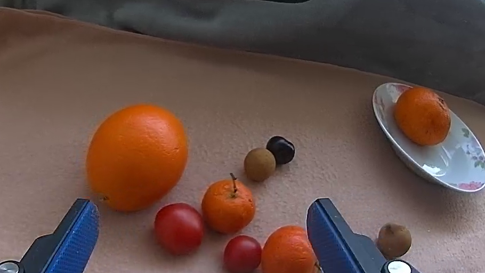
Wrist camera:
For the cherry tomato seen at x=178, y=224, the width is 30 millimeters.
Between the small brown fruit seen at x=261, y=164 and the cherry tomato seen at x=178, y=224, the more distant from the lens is the small brown fruit.
